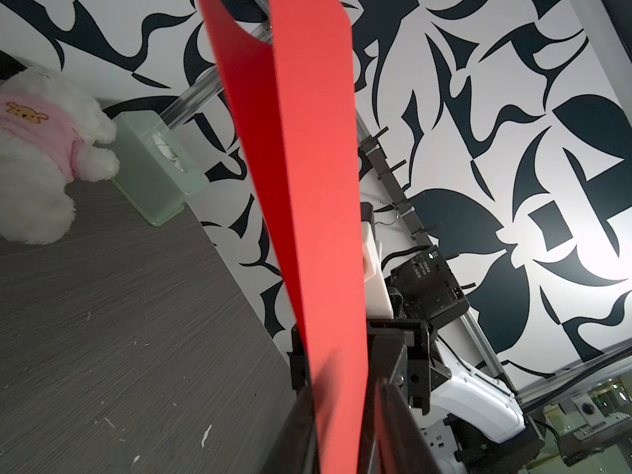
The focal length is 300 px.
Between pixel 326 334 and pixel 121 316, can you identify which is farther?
pixel 121 316

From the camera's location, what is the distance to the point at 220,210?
0.84 m

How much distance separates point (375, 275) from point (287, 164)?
141 millimetres

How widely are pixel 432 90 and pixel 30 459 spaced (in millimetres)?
839

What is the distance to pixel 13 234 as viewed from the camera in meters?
0.36

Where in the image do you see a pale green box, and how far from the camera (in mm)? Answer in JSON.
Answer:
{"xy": [148, 175], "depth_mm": 613}

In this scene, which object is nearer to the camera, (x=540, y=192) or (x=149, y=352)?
(x=149, y=352)

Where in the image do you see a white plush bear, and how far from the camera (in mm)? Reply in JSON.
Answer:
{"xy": [23, 151], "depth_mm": 410}

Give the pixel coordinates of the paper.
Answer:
(316, 208)

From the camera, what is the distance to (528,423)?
0.38 metres

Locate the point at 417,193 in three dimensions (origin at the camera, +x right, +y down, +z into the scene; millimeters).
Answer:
(248, -98, 704)

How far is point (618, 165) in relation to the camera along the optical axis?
23.05 inches

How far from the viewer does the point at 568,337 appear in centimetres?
66.2

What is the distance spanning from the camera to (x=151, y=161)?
60.5 centimetres

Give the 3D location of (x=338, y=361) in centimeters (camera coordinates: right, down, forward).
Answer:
(0.8, 3.6, 9.4)

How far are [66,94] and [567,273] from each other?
39.82 inches

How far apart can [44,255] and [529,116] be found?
907mm

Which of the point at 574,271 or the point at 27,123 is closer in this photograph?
the point at 27,123

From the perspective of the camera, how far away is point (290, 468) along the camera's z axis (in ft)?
0.21

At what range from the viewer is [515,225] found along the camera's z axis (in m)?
0.66
